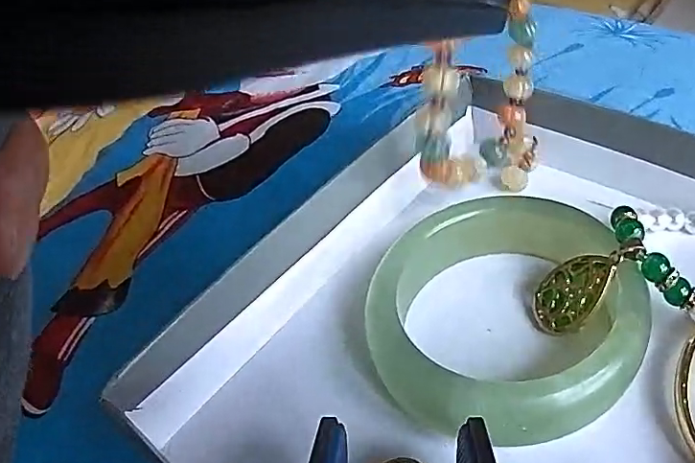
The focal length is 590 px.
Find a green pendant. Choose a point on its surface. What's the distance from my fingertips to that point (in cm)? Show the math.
Where the fingertips would meet: at (403, 457), depth ≈ 12.9 cm
Green pendant: at (572, 289), depth ≈ 15.8 cm
Ahead = object depth − fingertip depth = 15.8 − 12.9 = 2.9 cm
Right of the fingertips ≈ 4.7 cm
Down from the fingertips ≈ -3.8 cm
Straight-line distance = √(ahead² + right² + down²) = √(2.9² + 4.7² + (-3.8)²) = 6.7 cm
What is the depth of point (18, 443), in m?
0.171
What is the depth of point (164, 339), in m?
0.148
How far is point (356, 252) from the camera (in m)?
0.197
